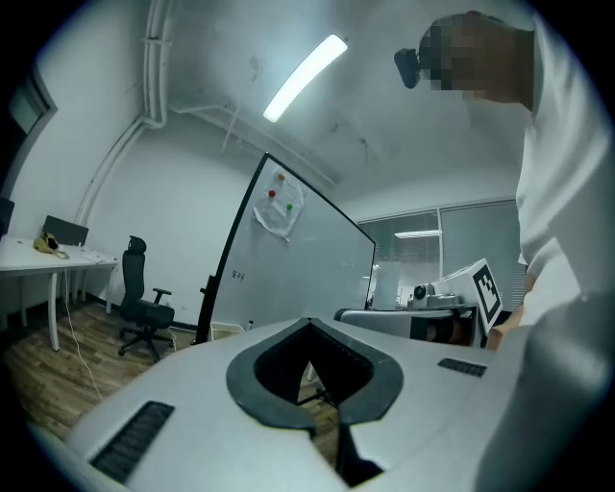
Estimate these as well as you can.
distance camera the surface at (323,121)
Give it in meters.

1.883 meters

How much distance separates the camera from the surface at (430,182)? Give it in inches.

62.1 inches

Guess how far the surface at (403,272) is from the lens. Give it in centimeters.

162.7 centimeters

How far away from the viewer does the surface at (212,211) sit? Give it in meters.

2.031 meters

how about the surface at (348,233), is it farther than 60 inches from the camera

no

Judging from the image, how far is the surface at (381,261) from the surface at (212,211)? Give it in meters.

2.643 meters

